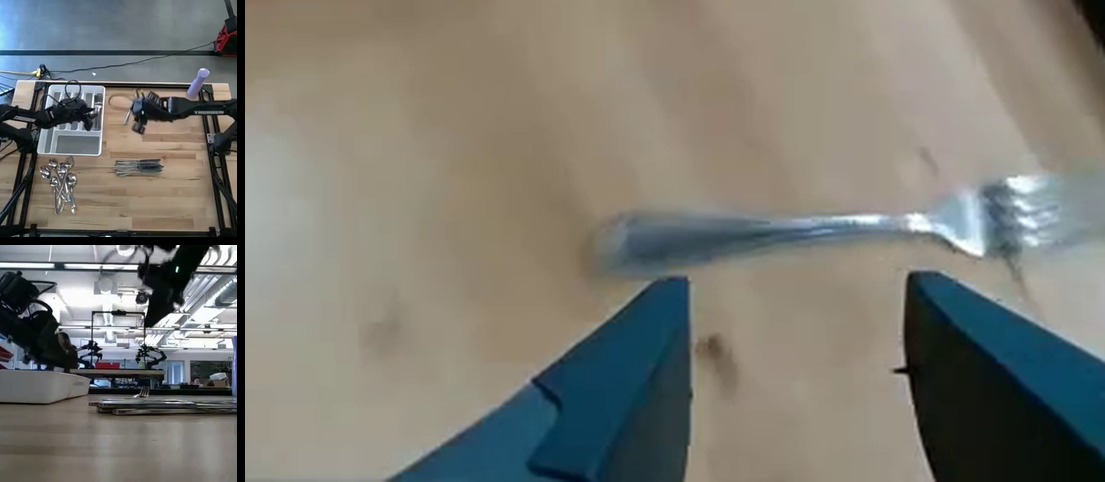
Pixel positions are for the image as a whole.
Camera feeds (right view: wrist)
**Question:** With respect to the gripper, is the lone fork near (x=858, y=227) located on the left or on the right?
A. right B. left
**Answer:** A. right

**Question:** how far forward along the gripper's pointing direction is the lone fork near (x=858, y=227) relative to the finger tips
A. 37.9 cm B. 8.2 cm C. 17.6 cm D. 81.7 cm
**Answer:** C. 17.6 cm

